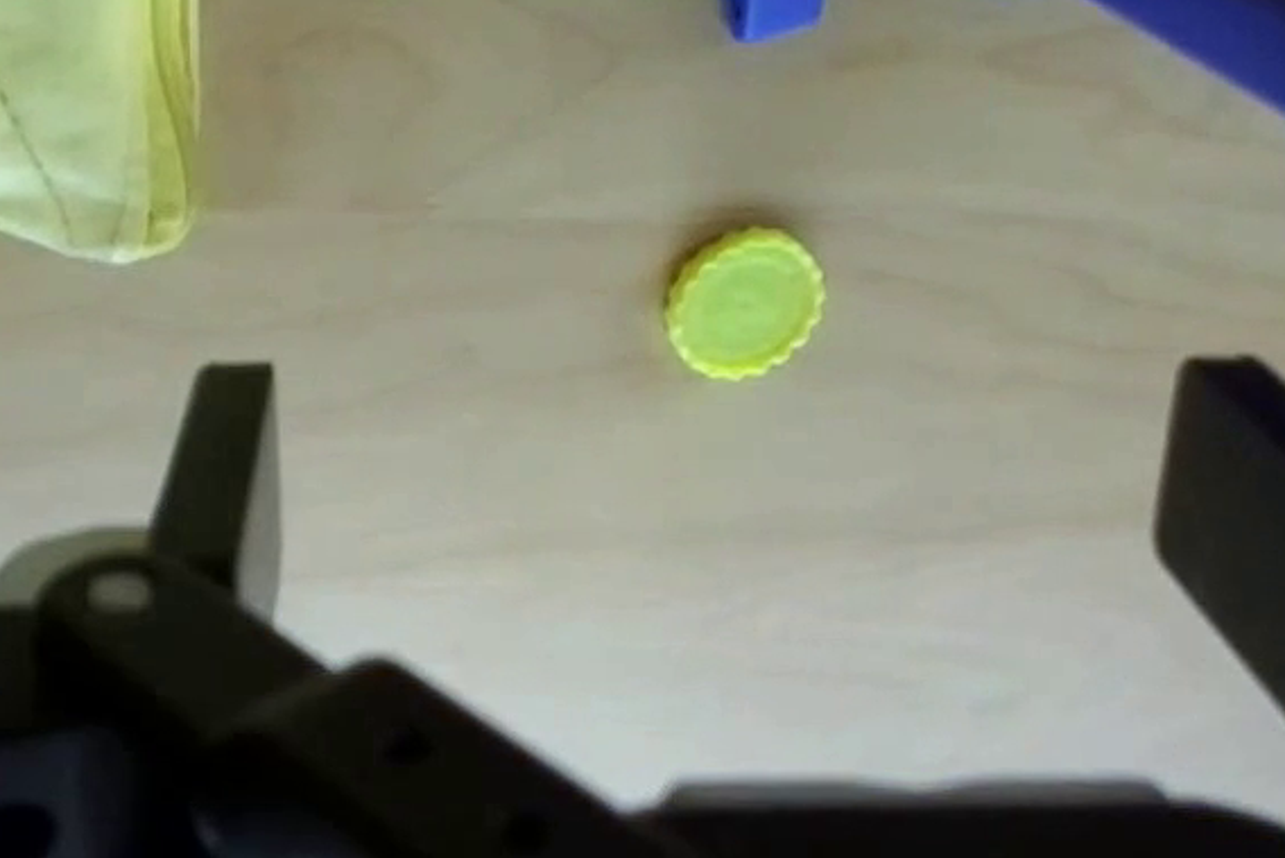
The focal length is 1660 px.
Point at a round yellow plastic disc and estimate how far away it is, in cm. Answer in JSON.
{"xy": [745, 288], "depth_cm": 32.1}
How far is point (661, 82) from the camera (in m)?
0.301
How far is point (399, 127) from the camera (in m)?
0.290
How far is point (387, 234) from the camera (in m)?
0.300
